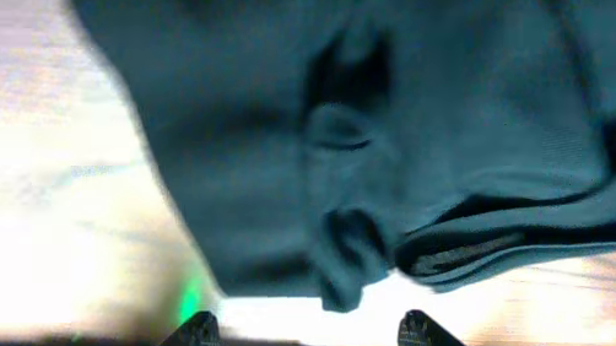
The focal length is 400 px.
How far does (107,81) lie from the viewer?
14.5cm

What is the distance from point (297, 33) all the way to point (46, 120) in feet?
0.344

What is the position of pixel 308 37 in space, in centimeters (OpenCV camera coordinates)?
(0.0, -4.5, 13.6)

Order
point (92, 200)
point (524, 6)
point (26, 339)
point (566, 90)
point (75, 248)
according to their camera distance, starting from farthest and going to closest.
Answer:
1. point (26, 339)
2. point (75, 248)
3. point (92, 200)
4. point (566, 90)
5. point (524, 6)

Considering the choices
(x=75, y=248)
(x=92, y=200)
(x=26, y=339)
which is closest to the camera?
(x=92, y=200)

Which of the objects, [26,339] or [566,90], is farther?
[26,339]

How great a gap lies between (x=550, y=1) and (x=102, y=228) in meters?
0.215

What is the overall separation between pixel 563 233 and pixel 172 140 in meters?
0.199

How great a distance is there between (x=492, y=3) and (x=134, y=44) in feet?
0.385

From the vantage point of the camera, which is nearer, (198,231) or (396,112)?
(396,112)

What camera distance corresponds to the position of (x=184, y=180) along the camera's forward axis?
0.175 meters

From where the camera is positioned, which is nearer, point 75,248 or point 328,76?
point 328,76

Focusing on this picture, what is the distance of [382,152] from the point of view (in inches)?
6.52

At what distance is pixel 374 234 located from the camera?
0.669 ft

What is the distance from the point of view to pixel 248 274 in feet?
0.706

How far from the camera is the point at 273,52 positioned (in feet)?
0.456

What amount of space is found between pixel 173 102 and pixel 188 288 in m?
0.142

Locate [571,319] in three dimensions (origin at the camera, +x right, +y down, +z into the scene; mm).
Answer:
(204, 114, 301)

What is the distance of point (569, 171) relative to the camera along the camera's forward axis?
167 mm

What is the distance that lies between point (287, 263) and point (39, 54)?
0.140 meters

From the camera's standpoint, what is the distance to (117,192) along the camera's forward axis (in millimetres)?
185

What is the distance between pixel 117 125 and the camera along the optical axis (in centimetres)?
15.9

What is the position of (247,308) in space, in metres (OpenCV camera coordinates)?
(-0.041, 0.092, 0.268)
